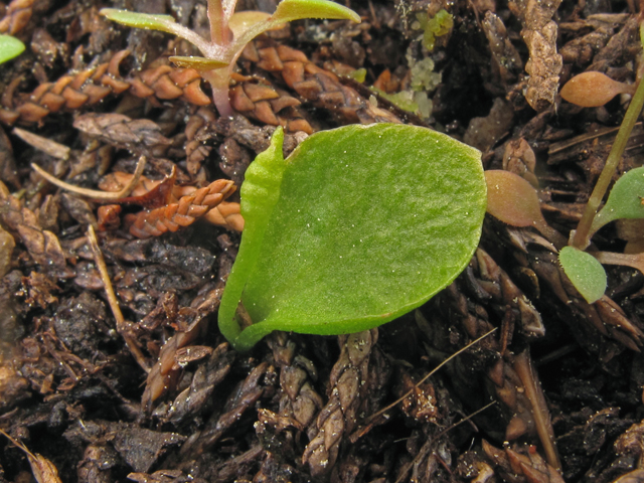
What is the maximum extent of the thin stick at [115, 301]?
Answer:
Looks like 11 millimeters.
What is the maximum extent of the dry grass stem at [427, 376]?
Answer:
Looks like 11 millimeters.
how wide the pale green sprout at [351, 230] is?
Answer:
Best guess: 13 millimeters.
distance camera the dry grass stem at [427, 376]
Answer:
40 millimeters, roughly.
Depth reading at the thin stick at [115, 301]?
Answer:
Depth: 45 millimeters.
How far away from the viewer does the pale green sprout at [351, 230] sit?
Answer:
It's 38 millimeters away.
